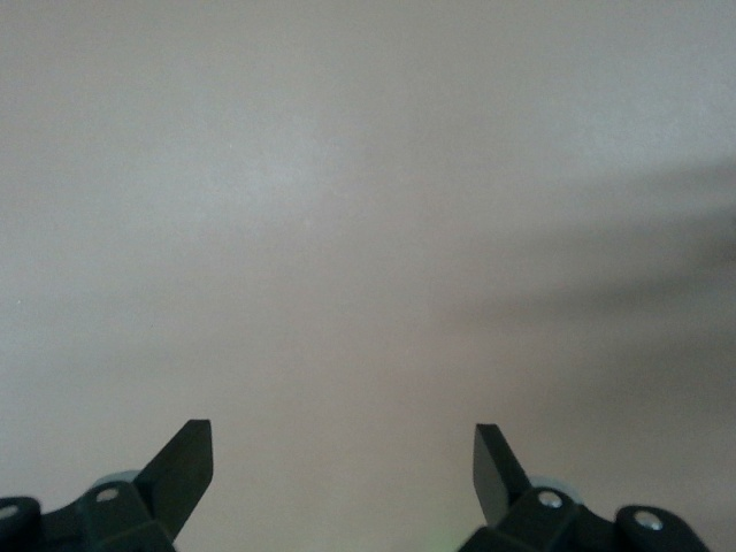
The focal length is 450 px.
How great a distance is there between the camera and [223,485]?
2.080 ft

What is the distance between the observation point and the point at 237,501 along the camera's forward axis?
636 millimetres

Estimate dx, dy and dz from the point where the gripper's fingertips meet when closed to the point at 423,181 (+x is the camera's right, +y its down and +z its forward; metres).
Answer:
(0.073, -0.183, 0.374)

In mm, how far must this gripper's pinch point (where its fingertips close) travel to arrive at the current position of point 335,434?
465

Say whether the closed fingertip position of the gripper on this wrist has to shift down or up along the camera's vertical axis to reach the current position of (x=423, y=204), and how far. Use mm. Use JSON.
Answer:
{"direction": "up", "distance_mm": 156}

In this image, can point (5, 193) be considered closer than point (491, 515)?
No

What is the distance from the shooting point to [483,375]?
57.1 cm

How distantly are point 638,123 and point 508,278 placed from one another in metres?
0.228

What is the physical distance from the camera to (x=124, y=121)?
561 millimetres

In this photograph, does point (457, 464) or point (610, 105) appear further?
point (457, 464)

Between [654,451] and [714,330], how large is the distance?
0.556 feet

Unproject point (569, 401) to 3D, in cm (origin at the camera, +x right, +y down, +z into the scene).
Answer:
(25.3, 15.4, 56.5)

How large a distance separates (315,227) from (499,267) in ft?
0.765

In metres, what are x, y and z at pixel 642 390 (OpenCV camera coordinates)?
(0.339, 0.137, 0.554)

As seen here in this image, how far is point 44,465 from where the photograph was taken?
2.153 feet

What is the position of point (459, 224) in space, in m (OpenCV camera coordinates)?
(0.107, -0.068, 0.543)

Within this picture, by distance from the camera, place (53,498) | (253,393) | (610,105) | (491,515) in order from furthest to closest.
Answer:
1. (53,498)
2. (253,393)
3. (610,105)
4. (491,515)

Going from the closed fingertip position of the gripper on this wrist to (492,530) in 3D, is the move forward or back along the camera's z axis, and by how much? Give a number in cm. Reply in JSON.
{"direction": "back", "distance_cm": 7.6}

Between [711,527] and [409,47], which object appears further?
[711,527]

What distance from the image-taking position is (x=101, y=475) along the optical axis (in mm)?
650

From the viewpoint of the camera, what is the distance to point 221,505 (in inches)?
25.19

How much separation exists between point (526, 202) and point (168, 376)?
1.718ft

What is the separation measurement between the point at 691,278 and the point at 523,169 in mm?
240

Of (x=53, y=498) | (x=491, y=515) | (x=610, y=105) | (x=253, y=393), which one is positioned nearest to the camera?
(x=491, y=515)

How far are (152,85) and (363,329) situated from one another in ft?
1.326

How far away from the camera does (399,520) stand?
616mm

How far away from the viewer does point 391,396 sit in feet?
1.927
